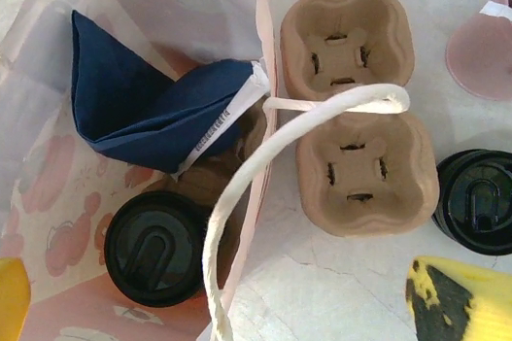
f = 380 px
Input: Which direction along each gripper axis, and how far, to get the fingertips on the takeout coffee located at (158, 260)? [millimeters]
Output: Using the gripper's own axes, the move from the fingertips to the takeout coffee located at (158, 260) is 41 mm left, 141 mm down and 148 mm forward.
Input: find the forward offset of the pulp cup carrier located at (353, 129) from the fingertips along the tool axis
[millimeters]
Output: About 224 mm.
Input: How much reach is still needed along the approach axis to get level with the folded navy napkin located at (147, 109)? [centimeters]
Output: 17.4 cm.
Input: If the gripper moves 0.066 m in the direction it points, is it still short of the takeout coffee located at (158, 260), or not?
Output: yes
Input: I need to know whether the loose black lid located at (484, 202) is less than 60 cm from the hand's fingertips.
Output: yes
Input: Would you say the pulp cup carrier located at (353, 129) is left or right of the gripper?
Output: Right, no doubt.
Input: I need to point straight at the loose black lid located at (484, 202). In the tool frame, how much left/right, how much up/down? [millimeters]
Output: Move the gripper 244 mm right and 134 mm down.
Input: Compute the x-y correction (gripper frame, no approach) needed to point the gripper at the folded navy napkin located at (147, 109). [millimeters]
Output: Shift 46 mm left and 28 mm down.
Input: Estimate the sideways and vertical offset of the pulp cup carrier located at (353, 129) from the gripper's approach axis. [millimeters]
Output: Go 119 mm right and 68 mm down.
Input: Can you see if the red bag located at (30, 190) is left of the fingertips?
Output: yes
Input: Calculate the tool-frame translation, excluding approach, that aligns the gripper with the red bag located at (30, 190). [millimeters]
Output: The alignment correction needed for the red bag located at (30, 190) in the gripper's own frame is 111 mm left and 61 mm down.
